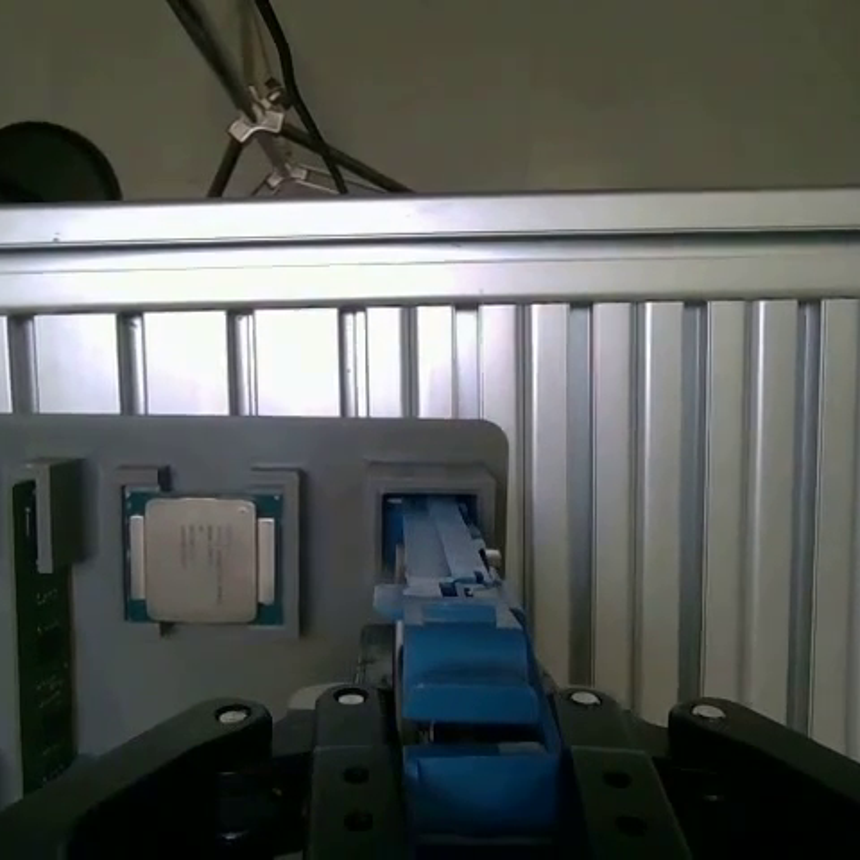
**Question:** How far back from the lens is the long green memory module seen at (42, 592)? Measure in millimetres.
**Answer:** 234 mm

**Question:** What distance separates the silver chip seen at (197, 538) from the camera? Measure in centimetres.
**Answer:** 23.1 cm

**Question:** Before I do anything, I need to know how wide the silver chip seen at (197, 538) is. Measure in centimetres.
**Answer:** 3.7 cm

